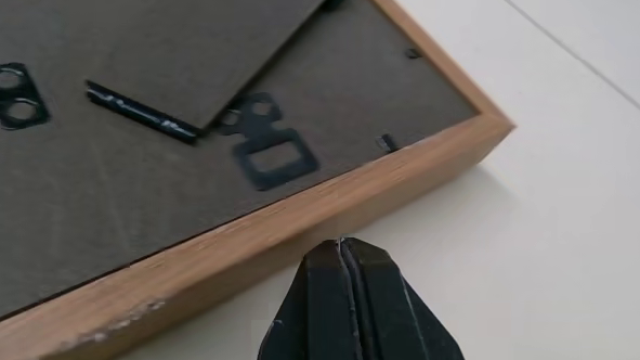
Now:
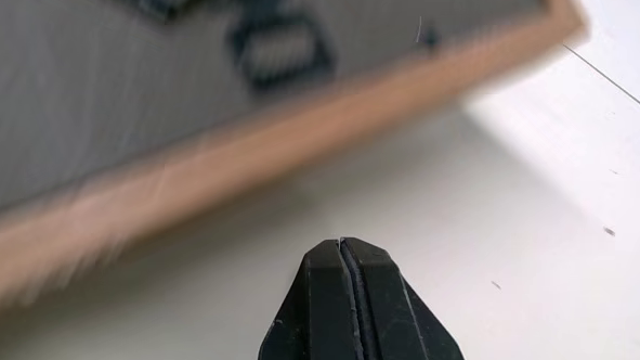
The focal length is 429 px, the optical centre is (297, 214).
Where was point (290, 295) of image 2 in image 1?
on the gripper
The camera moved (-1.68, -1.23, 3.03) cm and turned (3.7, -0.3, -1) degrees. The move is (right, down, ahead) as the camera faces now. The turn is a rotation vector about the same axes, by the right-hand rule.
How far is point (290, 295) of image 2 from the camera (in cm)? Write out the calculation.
Match in image 1: it moves with the camera, so can't triangulate
Estimated depth ≈ 7.5 cm
